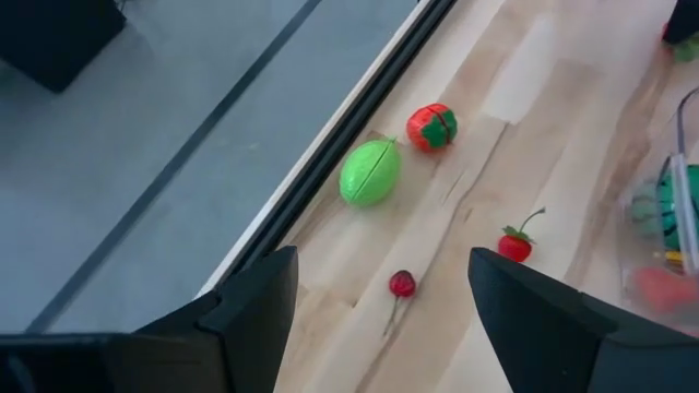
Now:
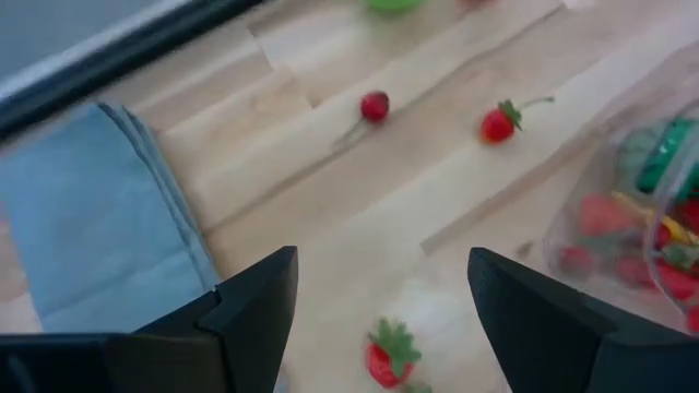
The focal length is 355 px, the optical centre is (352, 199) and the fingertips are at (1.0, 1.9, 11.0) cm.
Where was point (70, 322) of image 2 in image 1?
out of view
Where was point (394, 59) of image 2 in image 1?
[398, 234]
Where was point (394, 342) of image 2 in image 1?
out of view
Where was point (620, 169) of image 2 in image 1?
[646, 237]
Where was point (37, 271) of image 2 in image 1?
out of view
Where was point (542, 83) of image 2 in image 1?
[528, 193]
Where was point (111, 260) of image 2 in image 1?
out of view
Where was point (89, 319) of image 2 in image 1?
out of view
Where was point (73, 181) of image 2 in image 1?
out of view
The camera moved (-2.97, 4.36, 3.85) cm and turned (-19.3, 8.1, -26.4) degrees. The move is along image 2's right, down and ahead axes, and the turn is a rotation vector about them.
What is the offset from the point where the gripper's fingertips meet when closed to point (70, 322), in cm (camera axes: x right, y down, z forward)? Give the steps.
In image 1: out of view, so can't triangulate
Depth by eye ≈ 24.1 cm
Right of the camera ≈ -19.4 cm
Down from the camera ≈ 8.5 cm
From the fingertips = (right, down, depth) - fingertips = (-19.4, 8.5, 24.1) - (1.0, 1.9, 11.0) = (-20.4, 6.6, 13.1) cm
If I closed now, would that point be between the fingertips? no
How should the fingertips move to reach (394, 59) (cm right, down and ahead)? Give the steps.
In image 1: (398, 234)
Lens distortion: small
With the camera's turn undone = (398, 234) rotated by (19.3, -8.1, 26.4) degrees = (356, 123)
Parallax in y = 123 - 59 = 64 px
Pixels from centre = 123 - 199 = -76 px
Depth = (focal length · move down - pixels from centre · move ahead) / parallax = (355 · 4.36 - (-76) · 3.85) / 64 = (1547.8 - (-292.6)) / 64 = 1840.4 / 64 = 28.8 cm
Right of the camera ≈ 3.5 cm
Down from the camera ≈ -11.5 cm
From the fingertips = (right, down, depth) - fingertips = (3.5, -11.5, 28.8) - (1.0, 1.9, 11.0) = (2.5, -13.4, 17.8) cm
If I closed now, would that point be between the fingertips? no
